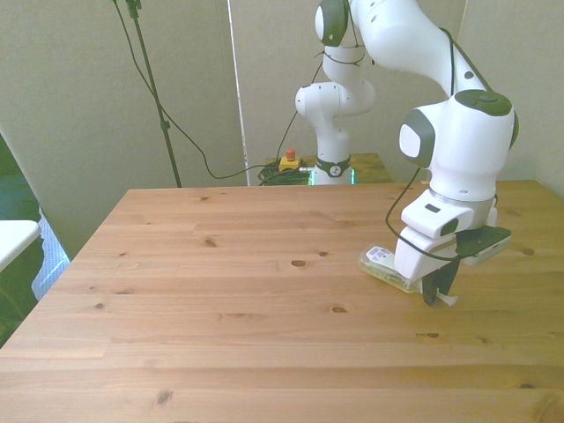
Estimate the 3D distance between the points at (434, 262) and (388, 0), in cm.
45.8
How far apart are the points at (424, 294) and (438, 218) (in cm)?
18.9
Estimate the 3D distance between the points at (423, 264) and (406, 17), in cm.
42.0
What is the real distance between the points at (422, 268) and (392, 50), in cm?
38.4
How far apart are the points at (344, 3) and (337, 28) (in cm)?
4.8
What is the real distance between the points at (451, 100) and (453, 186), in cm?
11.2
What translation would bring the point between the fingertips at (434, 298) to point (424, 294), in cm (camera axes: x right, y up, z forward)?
-2.1, 0.9, -1.0
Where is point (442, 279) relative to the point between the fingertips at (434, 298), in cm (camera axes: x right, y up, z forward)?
0.9, 3.6, -1.5
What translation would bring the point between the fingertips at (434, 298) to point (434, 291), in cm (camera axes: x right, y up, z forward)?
-1.5, 2.1, -3.5
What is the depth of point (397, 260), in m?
0.517
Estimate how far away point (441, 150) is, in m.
0.469
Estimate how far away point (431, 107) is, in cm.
51.0
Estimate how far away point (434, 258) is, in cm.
51.5
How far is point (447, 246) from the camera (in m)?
0.519
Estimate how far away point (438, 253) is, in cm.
51.5
